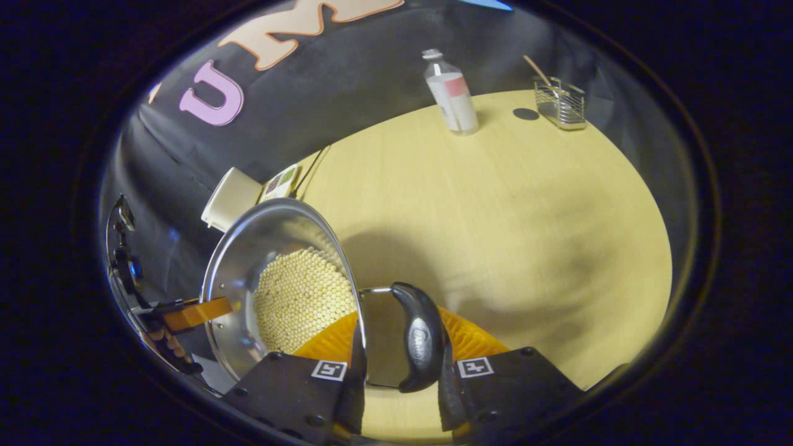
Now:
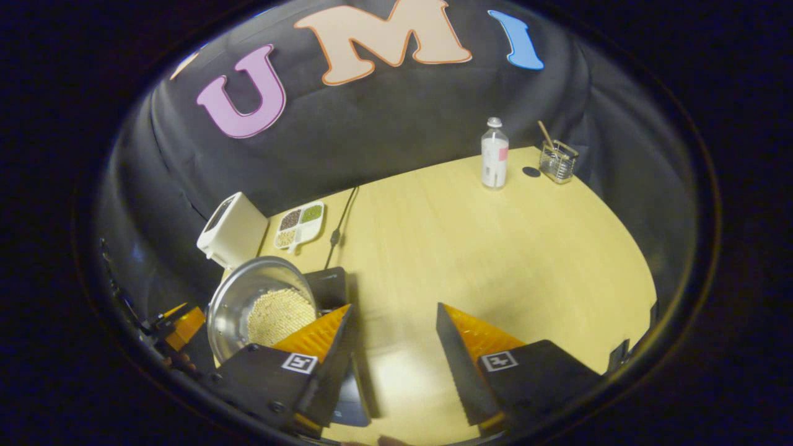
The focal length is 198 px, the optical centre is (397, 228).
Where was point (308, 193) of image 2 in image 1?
[287, 158]
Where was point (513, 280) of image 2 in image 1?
[429, 259]
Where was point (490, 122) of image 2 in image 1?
[426, 54]
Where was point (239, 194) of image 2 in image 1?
[232, 169]
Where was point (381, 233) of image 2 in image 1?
[328, 192]
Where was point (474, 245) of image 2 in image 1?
[401, 205]
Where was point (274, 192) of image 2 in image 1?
[262, 162]
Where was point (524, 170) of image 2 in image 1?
[516, 112]
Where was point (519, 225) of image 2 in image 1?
[473, 182]
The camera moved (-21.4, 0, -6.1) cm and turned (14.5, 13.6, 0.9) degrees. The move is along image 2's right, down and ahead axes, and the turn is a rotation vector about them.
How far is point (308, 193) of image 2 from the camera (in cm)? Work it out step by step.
In image 1: (287, 158)
Lens distortion: too large to triangulate
Depth by eye ≈ 54.7 cm
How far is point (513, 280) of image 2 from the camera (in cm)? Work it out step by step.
In image 1: (429, 259)
Lens distortion: too large to triangulate
Depth by eye ≈ 28.7 cm
